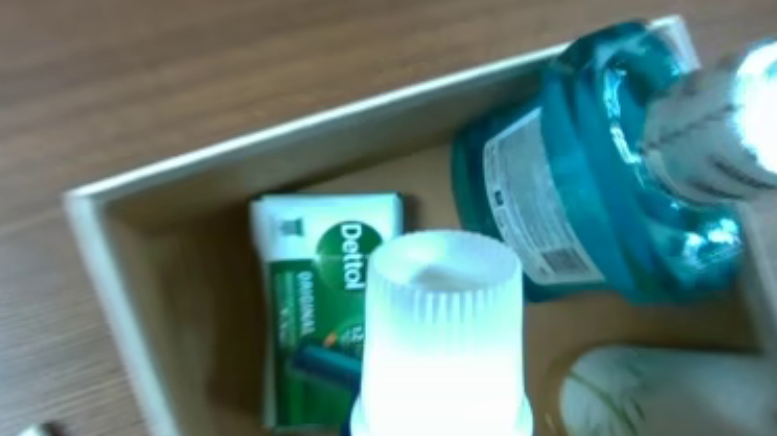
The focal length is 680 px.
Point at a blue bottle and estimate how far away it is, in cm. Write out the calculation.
Position in the image: (608, 170)
Opposite edges: (651, 301), (656, 32)
Apparent size = sqrt((656 - 651)^2 + (301 - 32)^2) = 269 px
Real size ≈ 7.4 cm
Depth = focal length * real size / apparent size = 680 * 7.4 / 269 = 18.7 cm
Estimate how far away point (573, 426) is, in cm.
27.0
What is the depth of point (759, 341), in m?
0.224
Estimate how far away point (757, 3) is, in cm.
34.9
